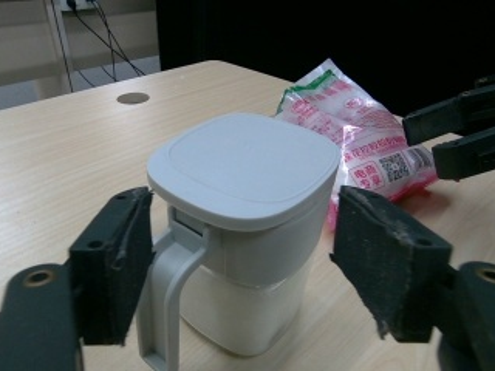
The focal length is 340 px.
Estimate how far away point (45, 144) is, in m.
0.385
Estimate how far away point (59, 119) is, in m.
0.439
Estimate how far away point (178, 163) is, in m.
0.148
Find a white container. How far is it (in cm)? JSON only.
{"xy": [242, 173], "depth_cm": 14.3}
